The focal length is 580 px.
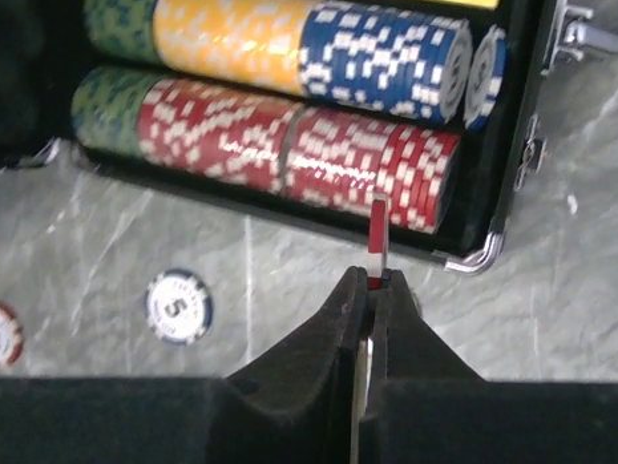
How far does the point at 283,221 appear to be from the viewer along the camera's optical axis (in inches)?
9.92

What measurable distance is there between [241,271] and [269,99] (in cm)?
9.7

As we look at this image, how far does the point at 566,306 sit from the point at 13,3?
0.882 ft

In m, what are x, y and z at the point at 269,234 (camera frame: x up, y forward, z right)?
(-0.001, 0.293, -0.019)

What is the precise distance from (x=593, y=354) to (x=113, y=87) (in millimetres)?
238

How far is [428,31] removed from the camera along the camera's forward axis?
0.205 meters

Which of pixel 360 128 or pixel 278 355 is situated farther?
pixel 360 128

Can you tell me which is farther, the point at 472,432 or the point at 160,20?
the point at 160,20

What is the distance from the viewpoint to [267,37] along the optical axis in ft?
0.746

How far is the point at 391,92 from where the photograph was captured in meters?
0.214

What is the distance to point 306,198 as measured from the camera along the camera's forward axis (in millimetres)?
238

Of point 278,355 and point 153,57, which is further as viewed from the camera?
point 153,57

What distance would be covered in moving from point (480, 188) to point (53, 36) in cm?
20.1

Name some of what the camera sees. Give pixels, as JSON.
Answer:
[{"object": "red-and-white chip", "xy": [379, 232]}]

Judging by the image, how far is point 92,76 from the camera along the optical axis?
0.269 m

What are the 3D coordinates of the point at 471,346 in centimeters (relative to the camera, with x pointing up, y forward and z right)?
(-5.2, 25.8, 7.4)

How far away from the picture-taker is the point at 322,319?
0.107 metres

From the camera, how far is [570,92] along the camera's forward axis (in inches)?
8.89
